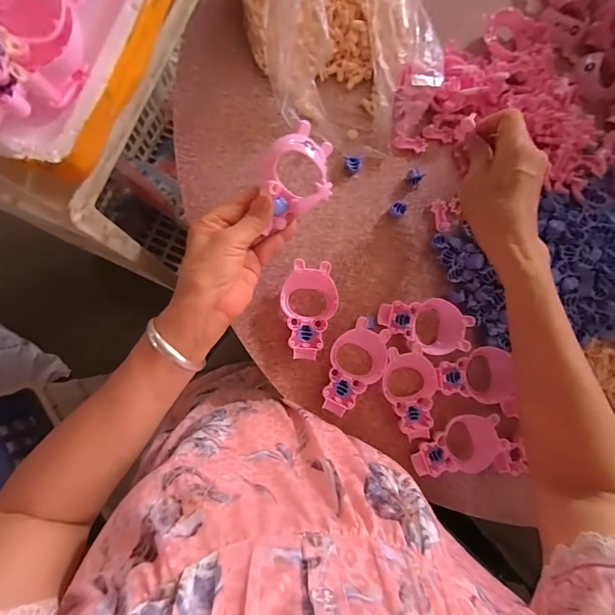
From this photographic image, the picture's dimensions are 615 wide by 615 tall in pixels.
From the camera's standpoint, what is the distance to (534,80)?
42.3 centimetres

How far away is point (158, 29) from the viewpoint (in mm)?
295

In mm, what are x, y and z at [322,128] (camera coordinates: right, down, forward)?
(17, -209, 408)

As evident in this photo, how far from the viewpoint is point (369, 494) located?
0.847 feet

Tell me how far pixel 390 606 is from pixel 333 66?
499 millimetres

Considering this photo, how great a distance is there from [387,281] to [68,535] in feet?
1.237

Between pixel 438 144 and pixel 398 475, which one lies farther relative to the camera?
pixel 438 144

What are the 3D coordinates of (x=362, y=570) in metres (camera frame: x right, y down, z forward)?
(0.031, 0.148, 0.197)

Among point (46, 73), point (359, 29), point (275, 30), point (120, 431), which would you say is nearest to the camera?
point (46, 73)

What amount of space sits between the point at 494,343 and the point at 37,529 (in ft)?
1.525

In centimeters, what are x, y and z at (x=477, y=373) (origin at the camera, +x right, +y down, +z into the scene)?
(20.4, 8.0, 42.0)

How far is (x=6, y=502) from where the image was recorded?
0.272m

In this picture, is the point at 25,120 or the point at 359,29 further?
the point at 359,29

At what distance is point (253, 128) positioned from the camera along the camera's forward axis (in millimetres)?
402

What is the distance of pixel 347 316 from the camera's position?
399 mm

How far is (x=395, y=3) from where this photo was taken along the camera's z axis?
393 mm

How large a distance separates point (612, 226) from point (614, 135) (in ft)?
0.453

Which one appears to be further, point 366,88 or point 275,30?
point 366,88

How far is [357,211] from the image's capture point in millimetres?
408

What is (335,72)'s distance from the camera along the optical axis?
416 mm

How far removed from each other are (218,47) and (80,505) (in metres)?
0.482

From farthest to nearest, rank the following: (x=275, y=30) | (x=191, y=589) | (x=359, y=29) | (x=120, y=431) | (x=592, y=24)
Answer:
(x=592, y=24), (x=359, y=29), (x=275, y=30), (x=120, y=431), (x=191, y=589)

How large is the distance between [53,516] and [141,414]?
0.098 m
